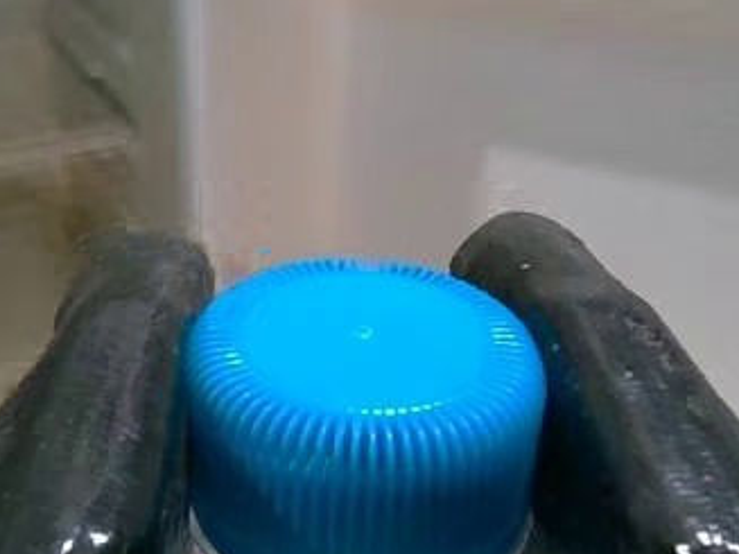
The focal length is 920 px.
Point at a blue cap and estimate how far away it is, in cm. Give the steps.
Location: (364, 392)
Edge pixels: (190, 435), (536, 435)
Apparent size = 536 - 190 = 346 px
Actual size: about 2.6 cm
Distance from the camera = focal length * actual size / apparent size = 920 * 2.6 / 346 = 6.9 cm
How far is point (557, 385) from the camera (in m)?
0.073
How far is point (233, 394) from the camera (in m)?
0.070
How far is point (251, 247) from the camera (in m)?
0.384
